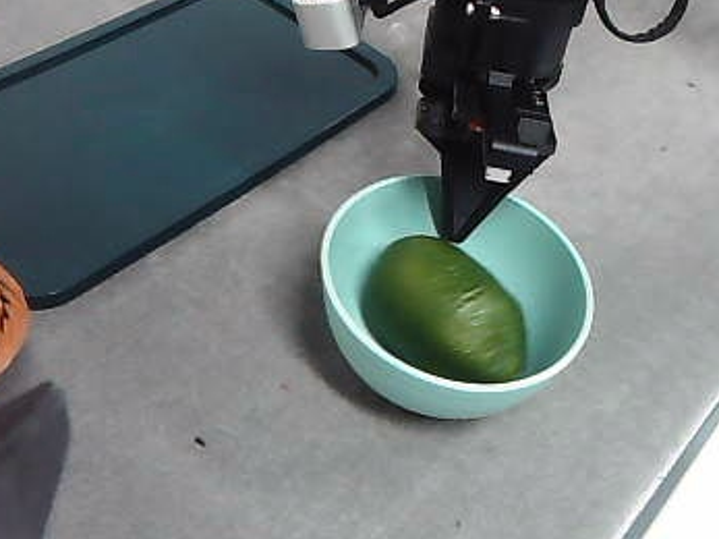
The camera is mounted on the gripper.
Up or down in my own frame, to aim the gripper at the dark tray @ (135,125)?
down
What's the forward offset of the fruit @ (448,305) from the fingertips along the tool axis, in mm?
257
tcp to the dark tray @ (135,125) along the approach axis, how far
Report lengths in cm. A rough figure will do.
40
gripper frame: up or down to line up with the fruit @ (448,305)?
down
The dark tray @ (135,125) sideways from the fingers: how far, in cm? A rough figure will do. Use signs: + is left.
16
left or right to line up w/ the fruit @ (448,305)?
right
